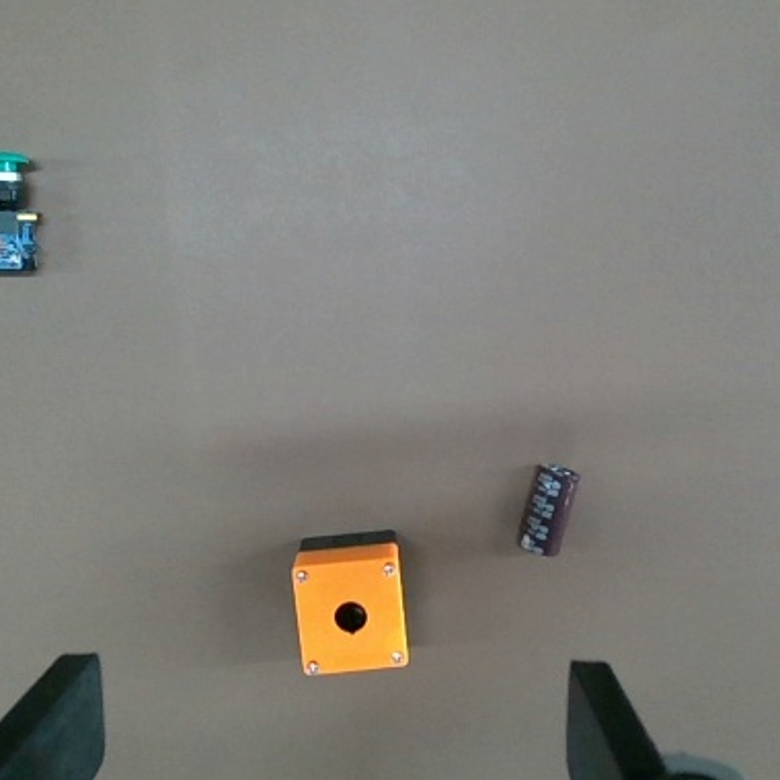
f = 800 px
Along where the gripper points, the separation between its tips and the orange box @ (349,608) is 372 mm.
